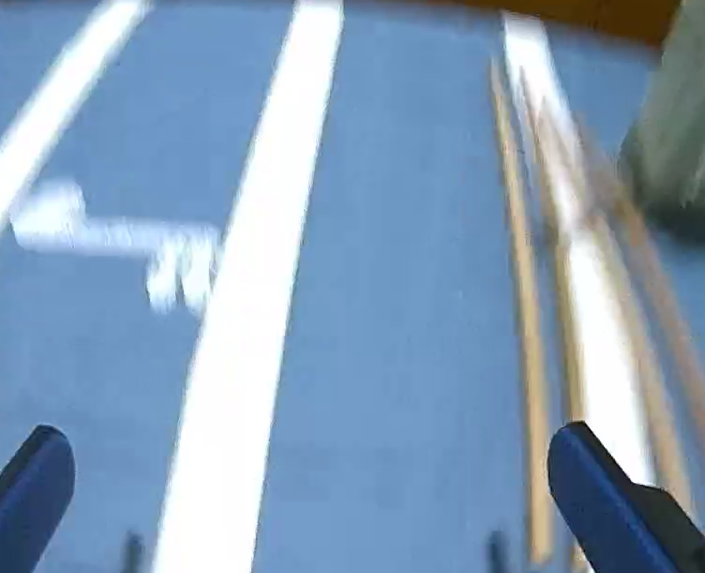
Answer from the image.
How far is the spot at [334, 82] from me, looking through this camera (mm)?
292 millimetres.
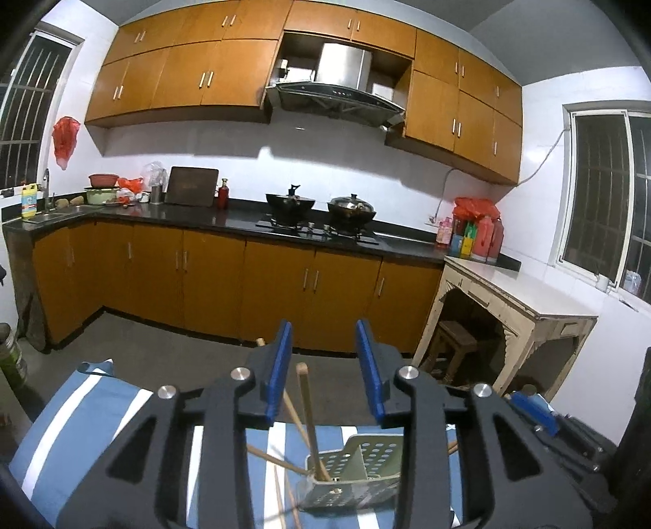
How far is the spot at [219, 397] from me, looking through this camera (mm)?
66 millimetres.
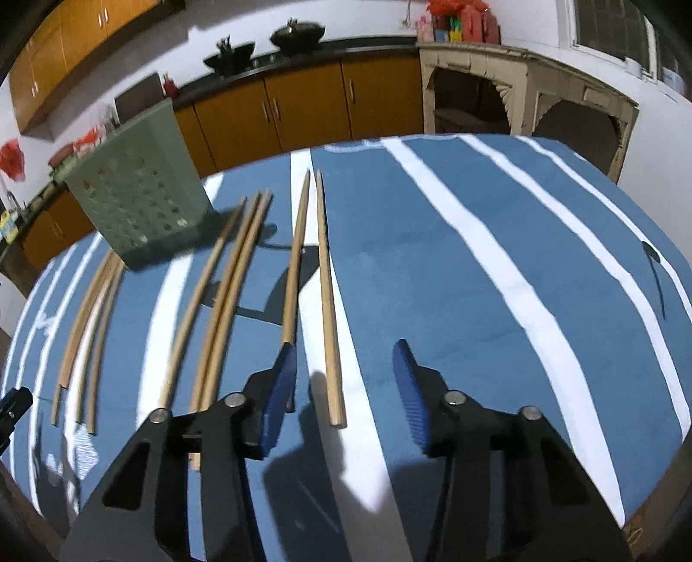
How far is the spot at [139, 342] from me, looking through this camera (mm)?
166 millimetres.
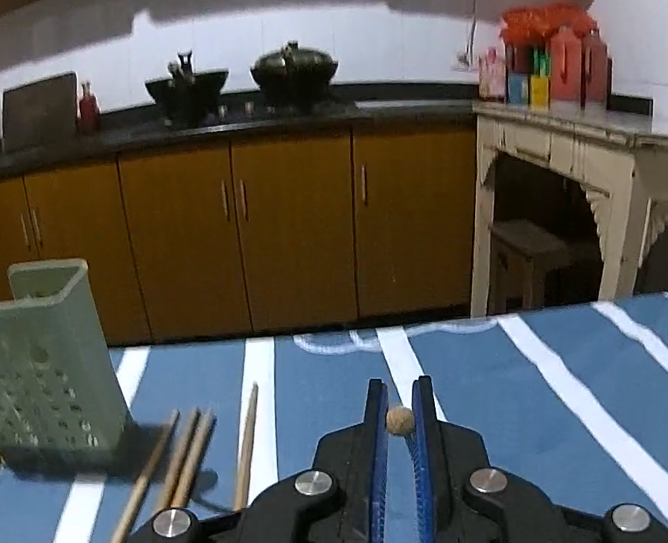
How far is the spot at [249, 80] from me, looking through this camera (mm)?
1774 millimetres.
